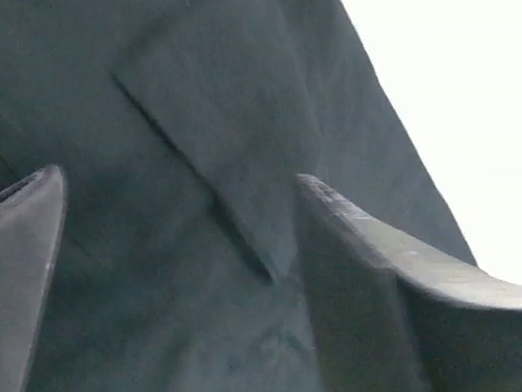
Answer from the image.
Please say if the dark cloth seen at <43, 42> is on the left or right of the tool.
Left.
Given the gripper's current pointing direction, how far ahead of the fingertips is the dark cloth seen at <43, 42>? Roughly is fine.
About 60 mm.
